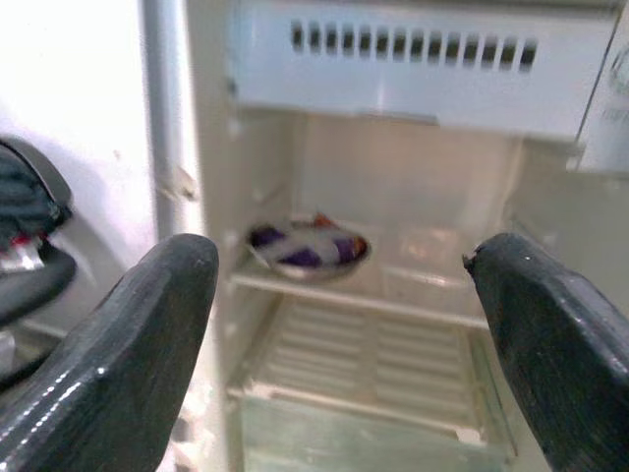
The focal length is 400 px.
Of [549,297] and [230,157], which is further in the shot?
[230,157]

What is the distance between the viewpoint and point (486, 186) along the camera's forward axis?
61.9 cm

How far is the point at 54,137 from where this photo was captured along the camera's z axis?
894 mm

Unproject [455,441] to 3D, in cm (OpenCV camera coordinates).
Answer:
(17.2, 25.2, 47.7)

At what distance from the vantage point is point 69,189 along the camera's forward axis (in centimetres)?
83.6

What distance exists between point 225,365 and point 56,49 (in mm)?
761

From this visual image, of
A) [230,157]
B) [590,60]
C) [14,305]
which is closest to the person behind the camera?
[590,60]

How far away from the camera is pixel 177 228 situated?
368 mm

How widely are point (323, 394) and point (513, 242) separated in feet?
1.586

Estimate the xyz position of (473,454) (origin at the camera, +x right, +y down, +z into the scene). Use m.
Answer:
(0.194, 0.269, 0.479)

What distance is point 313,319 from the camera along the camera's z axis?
0.668 m

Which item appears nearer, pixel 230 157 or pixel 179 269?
pixel 179 269

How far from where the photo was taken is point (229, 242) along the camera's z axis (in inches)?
17.96

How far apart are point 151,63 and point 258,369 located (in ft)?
1.340

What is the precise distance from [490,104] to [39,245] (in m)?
0.864

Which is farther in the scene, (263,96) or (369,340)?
(369,340)

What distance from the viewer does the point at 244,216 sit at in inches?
19.34

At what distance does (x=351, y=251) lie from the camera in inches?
20.34

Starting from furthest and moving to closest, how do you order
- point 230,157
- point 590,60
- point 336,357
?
point 336,357, point 230,157, point 590,60

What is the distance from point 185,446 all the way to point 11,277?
56.7cm

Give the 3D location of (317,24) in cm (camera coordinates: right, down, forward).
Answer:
(0.4, -19.0, 35.8)

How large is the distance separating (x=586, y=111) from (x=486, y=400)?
382 mm

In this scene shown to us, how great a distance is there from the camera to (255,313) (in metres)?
0.582
